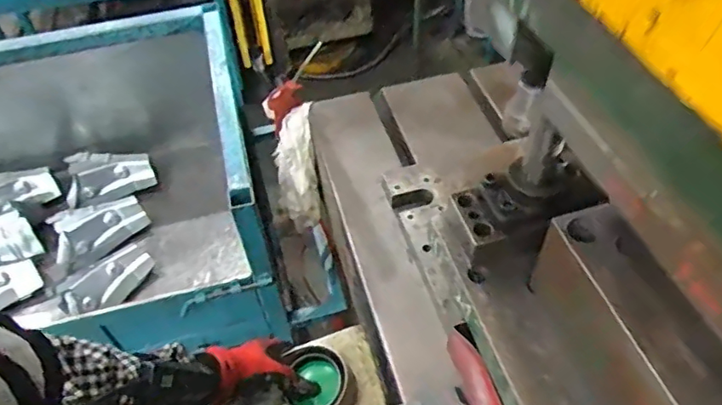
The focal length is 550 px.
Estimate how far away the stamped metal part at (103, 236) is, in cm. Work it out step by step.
Edges: (57, 243), (150, 222)
Physical span: about 23.0 cm
Apparent span = sqrt((150 - 57)^2 + (243 - 222)^2) = 95 px
Depth = focal length * physical span / apparent span = 550 * 23.0 / 95 = 133.2 cm
